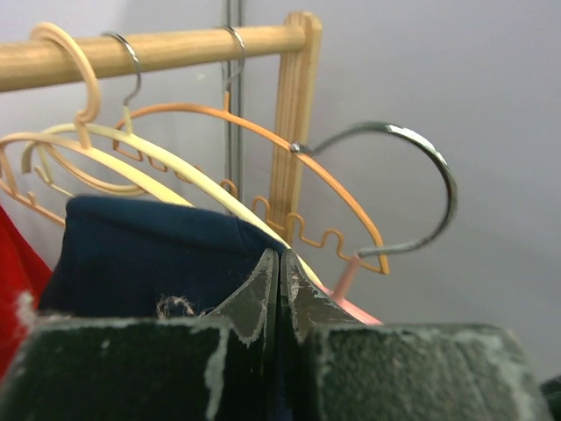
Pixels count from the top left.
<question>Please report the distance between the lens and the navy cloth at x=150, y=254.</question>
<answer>Maybe 19.1 centimeters.</answer>
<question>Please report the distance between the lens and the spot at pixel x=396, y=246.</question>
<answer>Maybe 61.0 centimeters.</answer>
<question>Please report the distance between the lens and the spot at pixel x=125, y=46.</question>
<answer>Maybe 24.6 centimeters.</answer>
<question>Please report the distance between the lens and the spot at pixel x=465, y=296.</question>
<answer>Maybe 59.8 centimeters.</answer>
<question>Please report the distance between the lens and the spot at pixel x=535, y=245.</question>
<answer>Maybe 49.9 centimeters.</answer>
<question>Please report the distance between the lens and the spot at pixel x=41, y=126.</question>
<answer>Maybe 44.4 centimeters.</answer>
